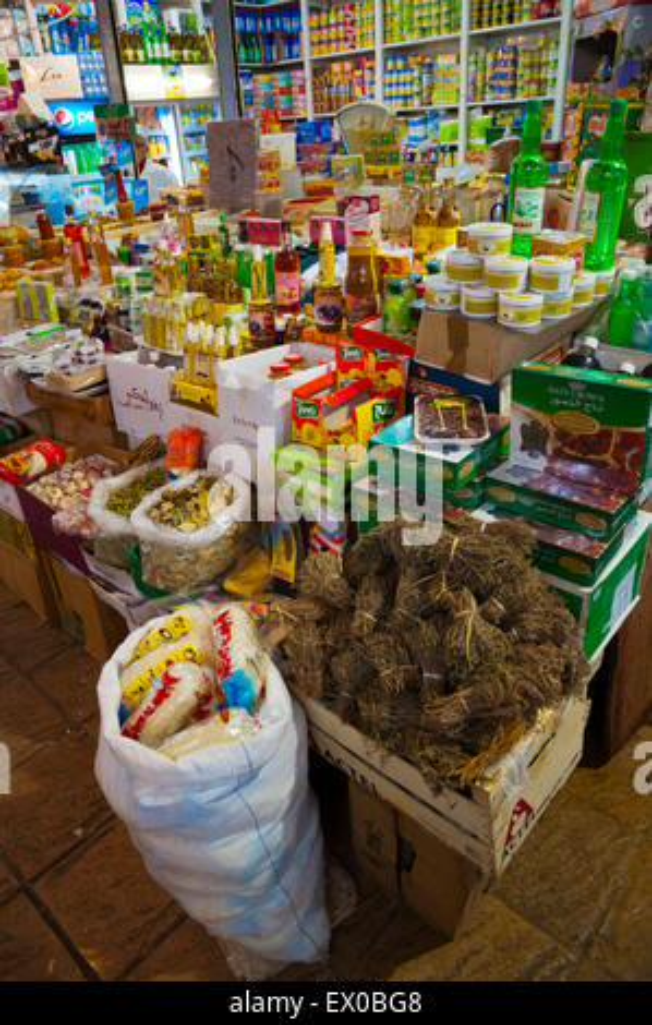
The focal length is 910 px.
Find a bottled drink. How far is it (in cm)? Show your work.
Location: (605, 193)
Edges: (596, 269), (618, 101)
Span in the image = √((618 − 596)² + (269 − 101)²) = 169 px
True span ≈ 36.2 cm
Distance = focal length × true span / span in the image = 910 × 36.2 / 169 = 194.9 cm
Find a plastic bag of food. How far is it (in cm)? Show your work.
Location: (227, 823)
Edges: (118, 648), (315, 958)
Span in the image = √((315 − 118)² + (958 − 648)²) = 367 px
True span ≈ 60.0 cm
Distance = focal length × true span / span in the image = 910 × 60.0 / 367 = 148.8 cm
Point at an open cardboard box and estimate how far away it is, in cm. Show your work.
Location: (489, 343)
Edges: (417, 350), (592, 319)
Span in the image = √((592 − 417)² + (350 − 319)²) = 178 px
True span ≈ 35.7 cm
Distance = focal length × true span / span in the image = 910 × 35.7 / 178 = 182.5 cm
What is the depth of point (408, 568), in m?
1.528
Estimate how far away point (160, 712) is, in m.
1.528
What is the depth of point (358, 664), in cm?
150.9
